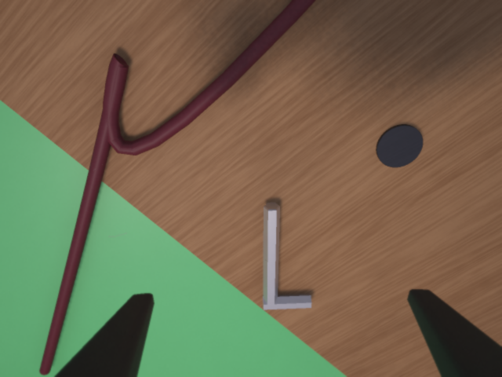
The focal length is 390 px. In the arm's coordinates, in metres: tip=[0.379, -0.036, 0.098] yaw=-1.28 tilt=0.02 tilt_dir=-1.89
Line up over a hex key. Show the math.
Hex key: at (273, 265)
Where the gripper would land: (262, 160)
Gap right in the image: about 0.007 m
Gap up in the image: about -0.058 m
Image right, in the arm's axes = (cos(yaw), sin(yaw)) = (cos(-1.28), sin(-1.28)) = (0.287, -0.958)
Image up, in the arm's axes = (-sin(yaw), cos(yaw)) = (0.958, 0.287)
Move = gap right * image right + gap up * image up = 0.007 * (0.287, -0.958) + (-0.058) * (0.958, 0.287) = (-0.054, -0.023) m
Goal = tip + move = (0.379, -0.036) + (-0.054, -0.023) = (0.325, -0.059) m
Distance to move = sqrt((-0.054)^2 + (-0.023)^2) = 0.059 m
Lined up before the move (within 0.02 m)? 0.059 >= 0.02, so no
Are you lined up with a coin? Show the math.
Coin: at (399, 145)
Where the gripper would land: (262, 160)
Gap right in the image: about 0.064 m
Gap up in the image: about 0.008 m
Image right, in the arm's axes = (cos(yaw), sin(yaw)) = (cos(-1.28), sin(-1.28)) = (0.287, -0.958)
Image up, in the arm's axes = (-sin(yaw), cos(yaw)) = (0.958, 0.287)
Move = gap right * image right + gap up * image up = 0.064 * (0.287, -0.958) + 0.008 * (0.958, 0.287) = (0.026, -0.059) m
Goal = tip + move = (0.379, -0.036) + (0.026, -0.059) = (0.405, -0.095) m
Distance to move = sqrt(0.026^2 + (-0.059)^2) = 0.064 m
Lined up (within 0.02 m)? 0.064 >= 0.02, so no
